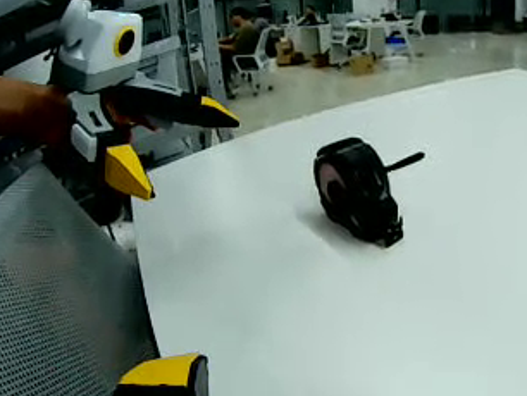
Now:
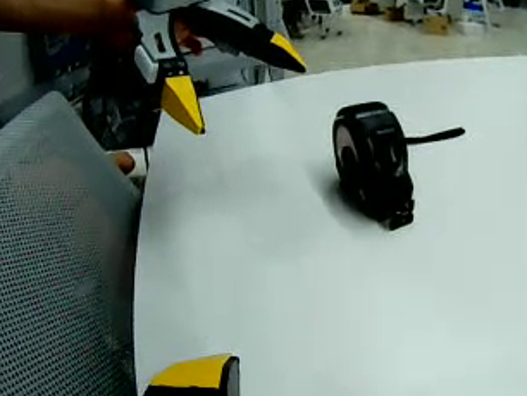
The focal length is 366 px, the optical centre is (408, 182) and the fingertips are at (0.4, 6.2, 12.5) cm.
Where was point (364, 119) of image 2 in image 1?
[345, 154]
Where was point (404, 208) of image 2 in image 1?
[394, 226]
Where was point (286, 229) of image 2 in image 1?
[290, 264]
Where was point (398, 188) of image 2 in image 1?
[385, 210]
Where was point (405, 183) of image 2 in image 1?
[390, 204]
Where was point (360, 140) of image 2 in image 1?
[347, 172]
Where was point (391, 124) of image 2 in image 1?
[371, 154]
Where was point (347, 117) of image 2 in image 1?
[327, 155]
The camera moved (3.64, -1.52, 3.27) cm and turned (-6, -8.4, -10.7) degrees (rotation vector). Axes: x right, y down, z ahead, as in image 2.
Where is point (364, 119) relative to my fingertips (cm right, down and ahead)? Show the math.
In image 1: (345, 154)
Lens distortion: small
With the camera's turn undone = (345, 154) rotated by (6, 8.4, 10.7) degrees = (408, 109)
Disparity in x = 408 - 364 = 44 px
Pixels from centre = 408 - 408 = 0 px
Depth = (focal length * move right - pixels from centre * move ahead) / disparity = (366 * 3.64 - 0 * 3.27) / 44 = (1332.24 - 0) / 44 = 1332.24 / 44 = 30.3 cm
Right of the camera ≈ -3.8 cm
Down from the camera ≈ -5.3 cm
Offset = (right, down, depth) - fingertips = (-3.8, -5.3, 30.3) - (0.4, 6.2, 12.5) = (-4.2, -11.5, 17.8) cm
Between the fingers? no
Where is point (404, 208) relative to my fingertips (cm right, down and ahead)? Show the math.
In image 1: (394, 226)
Lens distortion: small
With the camera's turn undone = (394, 226) rotated by (6, 8.4, 10.7) degrees = (443, 189)
Disparity in x = 443 - 404 = 39 px
Pixels from centre = 443 - 408 = 35 px
Depth = (focal length * move right - pixels from centre * move ahead) / disparity = (366 * 3.64 - 35 * 3.27) / 39 = (1332.24 - 114.45) / 39 = 1217.79 / 39 = 31.2 cm
Right of the camera = (x - centre x) * depth / focal length = (404 - 408) * 31.2 / 366 = -0.3 cm
Down from the camera = (y - centre y) * depth / focal length = (208 - 182) * 31.2 / 366 = 2.2 cm
Offset = (right, down, depth) - fingertips = (-0.3, 2.2, 31.2) - (0.4, 6.2, 12.5) = (-0.7, -4.0, 18.7) cm
Between the fingers? no
